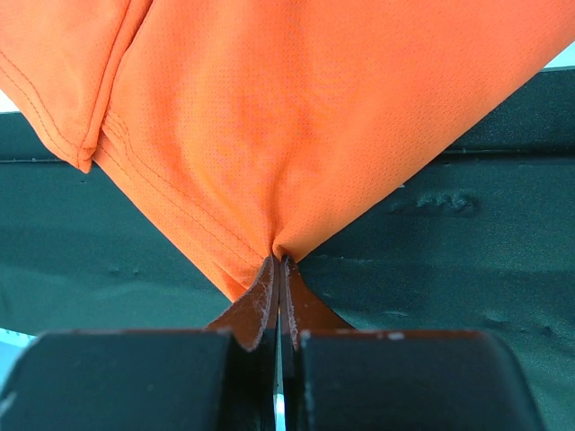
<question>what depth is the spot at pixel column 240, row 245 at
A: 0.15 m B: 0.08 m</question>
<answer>A</answer>
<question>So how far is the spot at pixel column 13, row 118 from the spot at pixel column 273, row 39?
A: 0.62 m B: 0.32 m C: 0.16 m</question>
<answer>C</answer>
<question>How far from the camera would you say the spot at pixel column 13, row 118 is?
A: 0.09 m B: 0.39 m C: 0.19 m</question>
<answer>C</answer>
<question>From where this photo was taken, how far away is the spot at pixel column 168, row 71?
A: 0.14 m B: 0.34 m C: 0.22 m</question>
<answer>A</answer>
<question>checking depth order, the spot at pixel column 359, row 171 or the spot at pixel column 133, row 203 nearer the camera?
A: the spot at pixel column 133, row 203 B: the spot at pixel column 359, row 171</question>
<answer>B</answer>
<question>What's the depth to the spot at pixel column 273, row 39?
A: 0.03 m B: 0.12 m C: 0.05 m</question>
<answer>B</answer>
